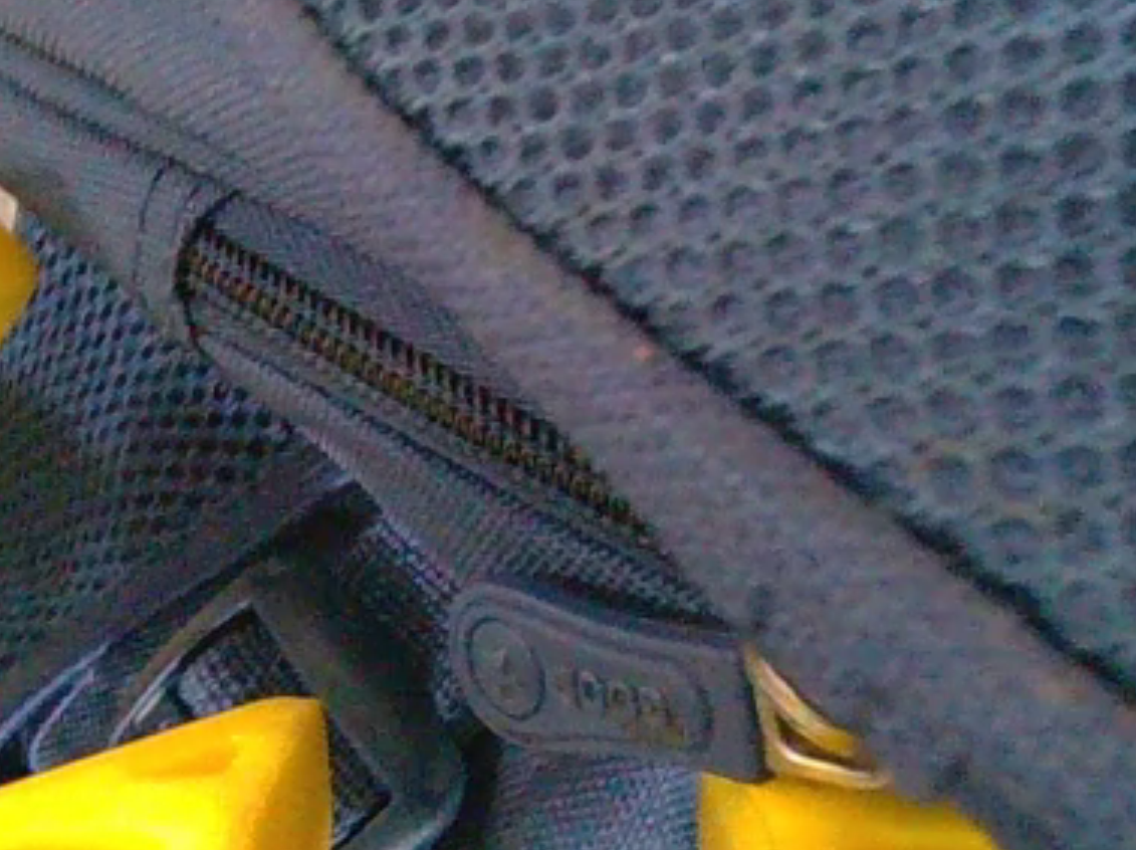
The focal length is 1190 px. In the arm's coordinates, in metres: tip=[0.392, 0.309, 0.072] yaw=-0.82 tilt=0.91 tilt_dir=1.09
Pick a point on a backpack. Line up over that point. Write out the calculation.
Backpack: at (673, 113)
Spot straight below the gripper: (516, 769)
Offset right in the picture ≈ 0.024 m
Offset up in the picture ≈ 0.035 m
Picture right, in the arm's axes = (cos(yaw), sin(yaw)) = (cos(-0.82), sin(-0.82)) = (0.682, -0.731)
Picture up, in the arm's axes = (-sin(yaw), cos(yaw)) = (0.731, 0.682)
Move = offset right × picture right + offset up × picture up = 0.024 × (0.682, -0.731) + 0.035 × (0.731, 0.682) = (0.042, 0.006) m
New position = tip + move = (0.392, 0.309) + (0.042, 0.006) = (0.434, 0.315) m
Length of the move = √(0.042² + 0.006²) = 0.042 m
Lined up to begin with (within 0.02 m)? 0.042 ≥ 0.02, so no
